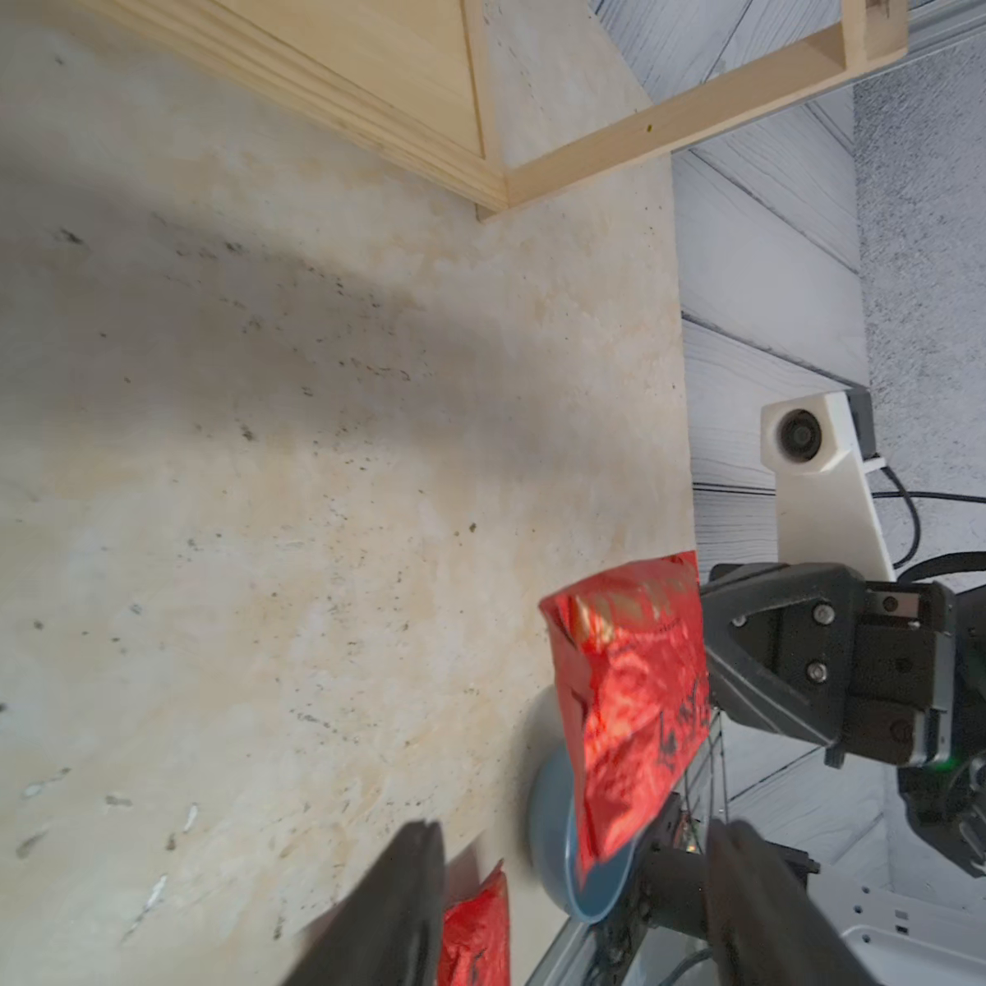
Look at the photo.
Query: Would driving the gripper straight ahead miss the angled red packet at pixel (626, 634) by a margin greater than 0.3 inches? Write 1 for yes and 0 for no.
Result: 1
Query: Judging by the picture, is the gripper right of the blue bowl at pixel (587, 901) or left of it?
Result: left
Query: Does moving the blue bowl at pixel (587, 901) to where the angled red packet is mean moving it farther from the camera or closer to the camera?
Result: closer
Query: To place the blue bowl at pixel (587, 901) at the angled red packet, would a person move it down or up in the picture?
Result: up
